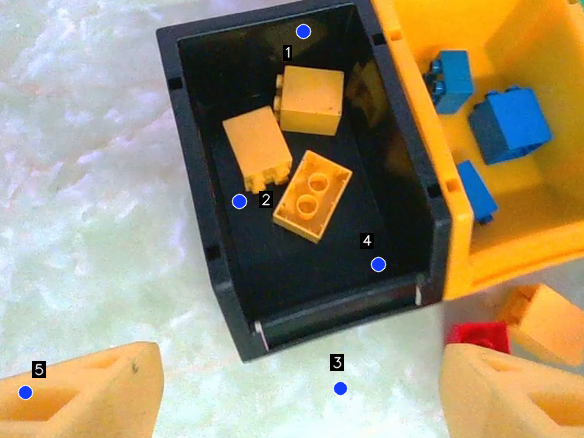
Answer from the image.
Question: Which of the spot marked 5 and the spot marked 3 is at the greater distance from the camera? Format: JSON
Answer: {"answer": "spot marked 3"}

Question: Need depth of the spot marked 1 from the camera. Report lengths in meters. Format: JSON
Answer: {"answer_m": 0.24}

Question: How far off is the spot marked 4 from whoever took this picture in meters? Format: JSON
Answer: {"answer_m": 0.28}

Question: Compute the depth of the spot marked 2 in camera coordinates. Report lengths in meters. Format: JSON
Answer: {"answer_m": 0.28}

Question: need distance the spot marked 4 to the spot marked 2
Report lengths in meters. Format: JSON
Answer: {"answer_m": 0.10}

